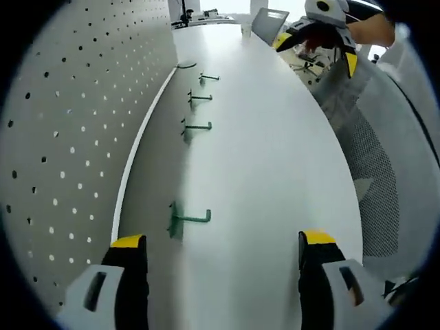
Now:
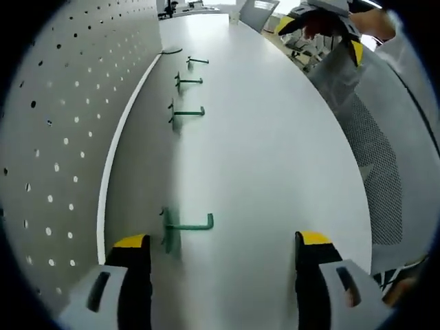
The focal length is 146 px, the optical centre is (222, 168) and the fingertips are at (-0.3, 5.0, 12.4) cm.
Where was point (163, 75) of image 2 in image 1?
[178, 91]
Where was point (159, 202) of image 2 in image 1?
[168, 197]
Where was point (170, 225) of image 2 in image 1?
[176, 215]
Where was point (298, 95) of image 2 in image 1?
[299, 110]
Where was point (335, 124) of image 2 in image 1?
[333, 136]
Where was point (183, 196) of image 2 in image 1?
[188, 193]
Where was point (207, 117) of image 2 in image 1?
[214, 131]
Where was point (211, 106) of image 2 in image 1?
[219, 119]
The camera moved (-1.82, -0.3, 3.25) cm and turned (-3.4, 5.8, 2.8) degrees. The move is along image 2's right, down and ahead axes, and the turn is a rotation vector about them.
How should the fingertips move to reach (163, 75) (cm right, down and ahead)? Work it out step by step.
Same point in image 1: (178, 91)
Lens distortion: too large to triangulate
Depth ~ 22.1 cm
Right of the camera ~ -11.1 cm
Down from the camera ~ -17.5 cm
From the fingertips = (right, down, depth) - fingertips = (-11.1, -17.5, 22.1) - (-0.3, 5.0, 12.4) = (-10.8, -22.5, 9.7) cm
If I closed now, would that point be between the fingertips? no
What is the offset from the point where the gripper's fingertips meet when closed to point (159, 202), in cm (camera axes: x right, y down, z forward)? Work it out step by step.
Same point in image 1: (168, 197)
Lens distortion: small
Without the rotation = (168, 197) rotated by (3.4, -5.8, -2.8) degrees = (153, 192)
Shift in y = 192 - 202 = -10 px
Pixels from centre = 192 - 168 = 24 px
Depth = (focal length * move down - pixels from centre * move ahead) / shift = (146 * (-0.3) - 24 * 3.25) / (-10) = (-43.8 - 78) / (-10) = -121.8 / (-10) = 12.2 cm
Right of the camera ~ -5.8 cm
Down from the camera ~ 3.2 cm
From the fingertips = (right, down, depth) - fingertips = (-5.8, 3.2, 12.2) - (-0.3, 5.0, 12.4) = (-5.5, -1.8, -0.2) cm
If I closed now, would that point be between the fingertips? no
